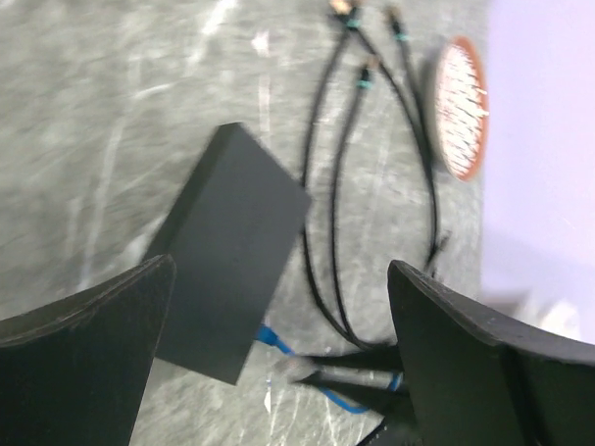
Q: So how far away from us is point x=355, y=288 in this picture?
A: 16.9 inches.
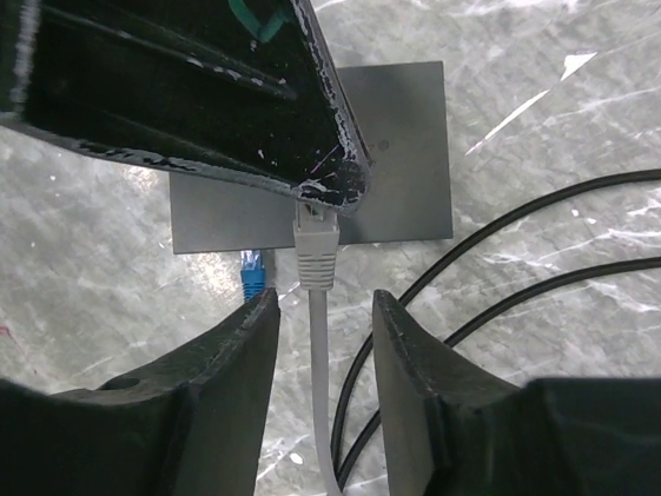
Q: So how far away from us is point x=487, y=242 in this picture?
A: 11.0 inches.
